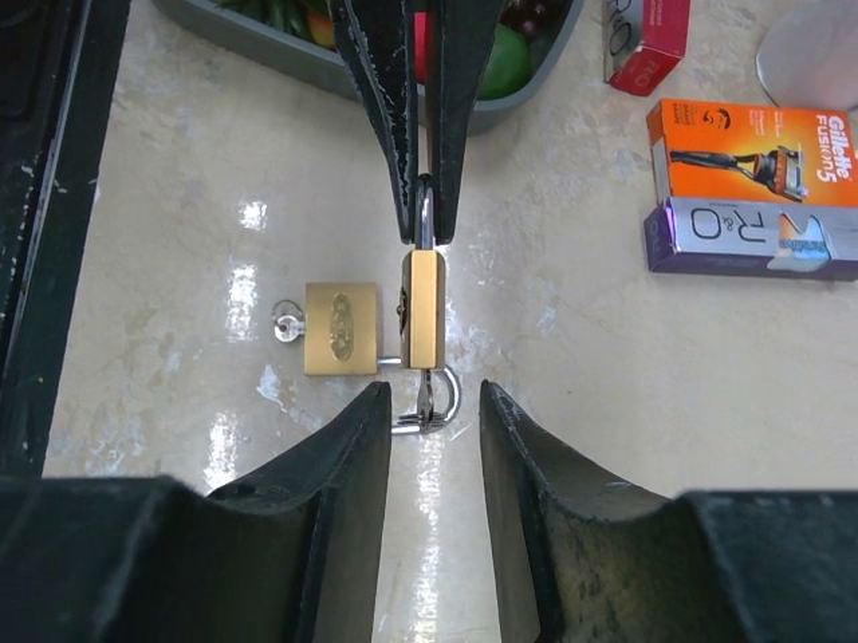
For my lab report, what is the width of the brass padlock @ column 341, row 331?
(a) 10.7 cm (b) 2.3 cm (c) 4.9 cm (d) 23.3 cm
c
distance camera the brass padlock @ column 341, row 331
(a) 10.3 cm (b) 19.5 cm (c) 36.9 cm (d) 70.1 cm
c
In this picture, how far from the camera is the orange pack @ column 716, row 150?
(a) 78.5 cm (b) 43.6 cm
b
